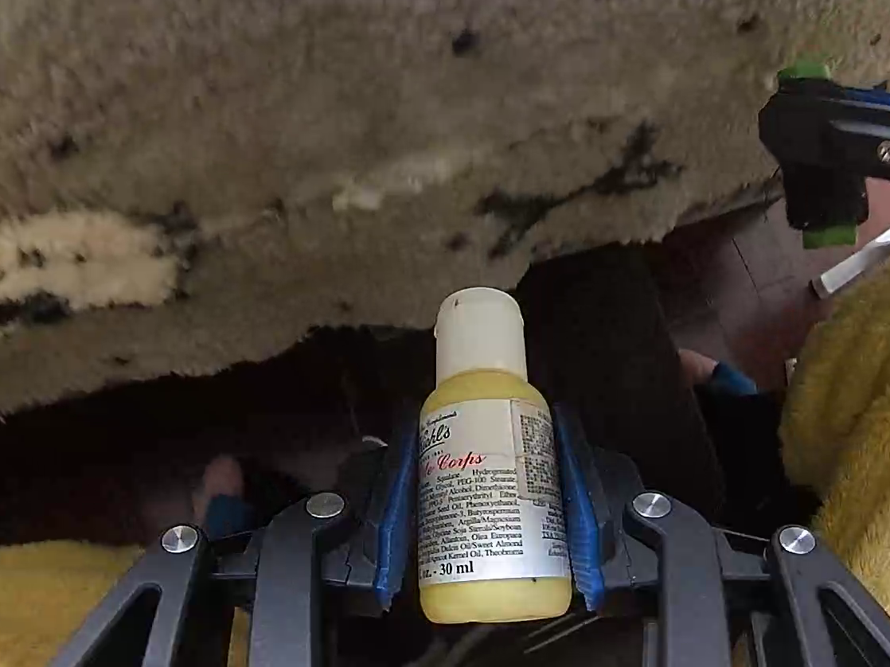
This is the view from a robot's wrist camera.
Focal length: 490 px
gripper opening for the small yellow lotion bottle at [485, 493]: 1.1 in.
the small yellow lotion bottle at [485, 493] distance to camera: 3.5 in.
